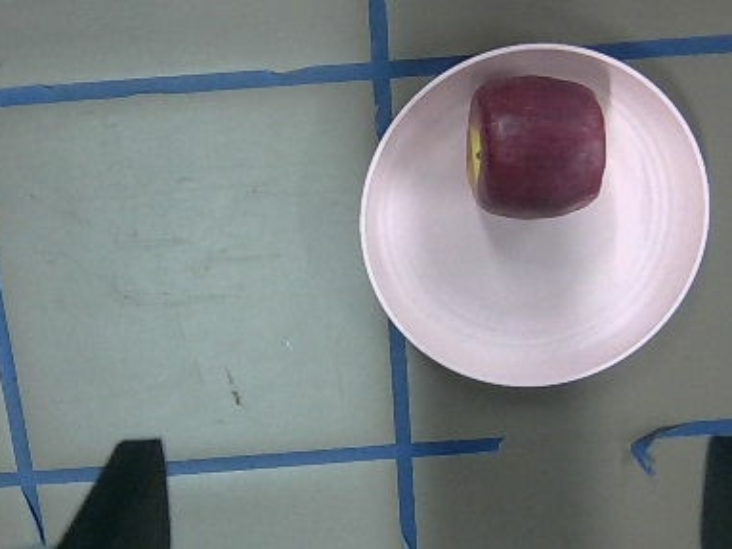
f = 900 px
* **grip width for the apple at pixel (x=536, y=146):** 0.072 m
* **the apple at pixel (x=536, y=146) depth (from camera):** 0.440 m
